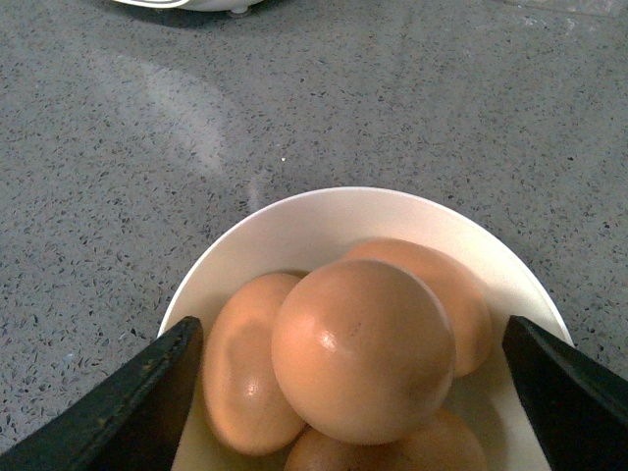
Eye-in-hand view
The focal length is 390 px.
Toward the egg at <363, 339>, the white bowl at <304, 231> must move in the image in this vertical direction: down.
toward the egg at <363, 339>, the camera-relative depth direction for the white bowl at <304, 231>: closer
